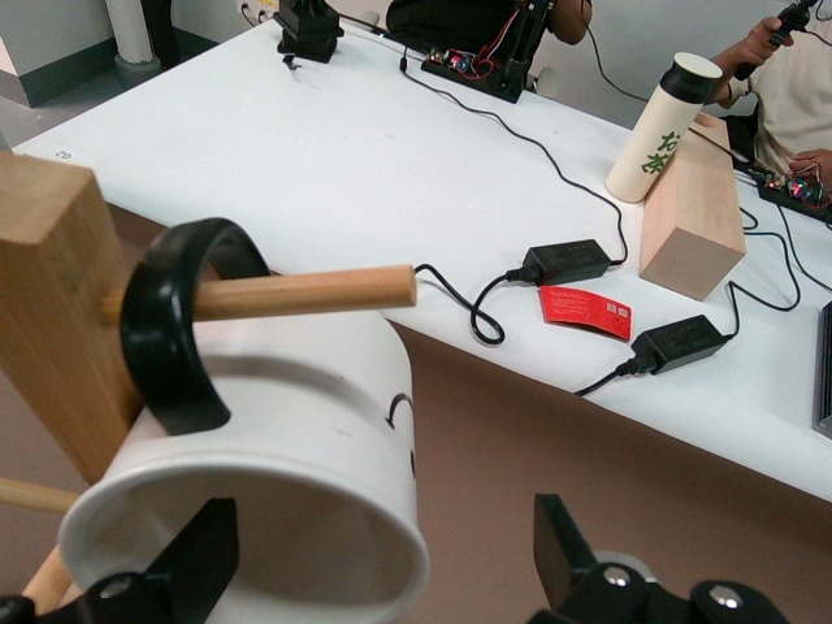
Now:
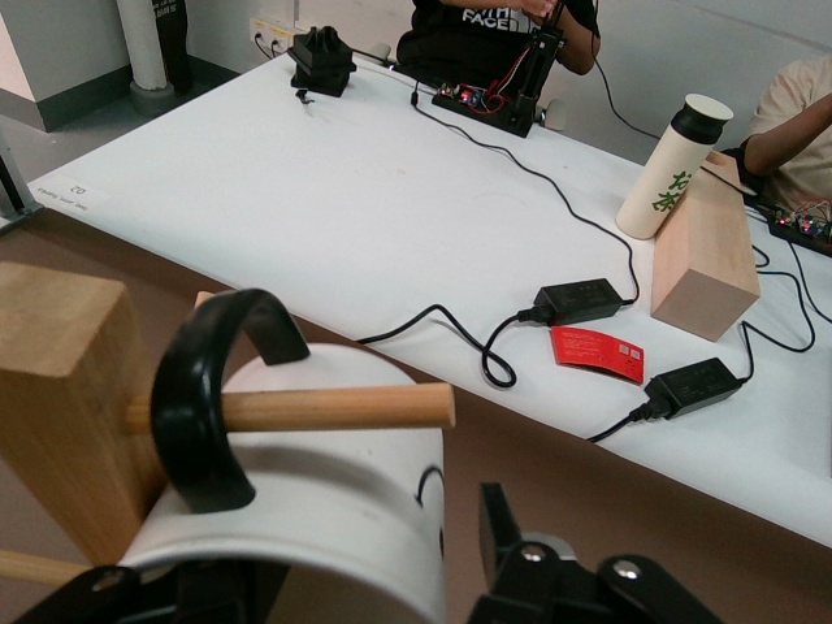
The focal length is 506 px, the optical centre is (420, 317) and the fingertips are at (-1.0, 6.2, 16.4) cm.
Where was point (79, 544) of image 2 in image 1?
[64, 446]
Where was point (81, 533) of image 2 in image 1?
[64, 432]
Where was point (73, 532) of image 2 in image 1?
[57, 431]
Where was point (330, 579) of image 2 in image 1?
[307, 490]
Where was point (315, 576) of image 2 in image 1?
[292, 488]
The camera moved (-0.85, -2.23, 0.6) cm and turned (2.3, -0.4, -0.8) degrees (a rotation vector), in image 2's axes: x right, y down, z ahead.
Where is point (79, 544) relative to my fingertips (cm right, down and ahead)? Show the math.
Match in image 1: (64, 446)
Lens distortion: small
With the camera's turn undone = (64, 446) rotated by (-2.3, 0.4, 0.8) degrees = (63, 462)
Disparity in y = 462 − 544 = -82 px
Pixels from centre = 462 − 317 = 145 px
Depth = (focal length × move down − pixels from centre × move ahead) / disparity = (506 × (-2.23) − 145 × 0.6) / (-82) = (-1128.38 − 87) / (-82) = -1215.38 / (-82) = 14.8 cm
Right of the camera ≈ -10.1 cm
Down from the camera ≈ 6.8 cm
Offset = (right, down, depth) − fingertips = (-10.1, 6.8, 14.8) − (-1.0, 6.2, 16.4) = (-9.1, 0.6, -1.6) cm
Would the fingertips close on that exact spot? no
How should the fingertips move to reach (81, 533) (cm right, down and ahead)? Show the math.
Match in image 1: (64, 432)
Lens distortion: small
With the camera's turn undone = (64, 432) rotated by (-2.3, 0.4, 0.8) degrees = (64, 448)
Disparity in y = 448 − 533 = -85 px
Pixels from centre = 448 − 317 = 131 px
Depth = (focal length × move down − pixels from centre × move ahead) / disparity = (506 × (-2.23) − 131 × 0.6) / (-85) = (-1128.38 − 78.6) / (-85) = -1206.98 / (-85) = 14.2 cm
Right of the camera = (x − centre x) × depth / focal length = (81 − 420) × 14.2 / 506 = -9.5 cm
Down from the camera = (y − centre y) × depth / focal length = (533 − 317) × 14.2 / 506 = 6.1 cm
Offset = (right, down, depth) − fingertips = (-9.5, 6.1, 14.2) − (-1.0, 6.2, 16.4) = (-8.5, -0.1, -2.2) cm
Would the fingertips close on that exact spot? no
